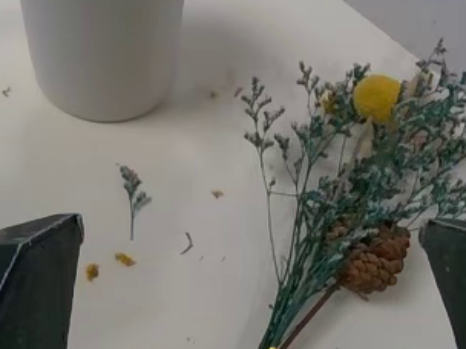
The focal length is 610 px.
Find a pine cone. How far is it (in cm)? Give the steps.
Location: (374, 264)
Edge pixels: (362, 293), (390, 225)
Size in pixels = √((390 − 362)² + (293 − 225)²) = 74 px
Actual size ≈ 3.2 cm
Depth = focal length × actual size ÷ size in pixels = 610 × 3.2 ÷ 74 = 26.4 cm
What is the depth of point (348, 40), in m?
0.377
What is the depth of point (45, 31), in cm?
27.4
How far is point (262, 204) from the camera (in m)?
0.304
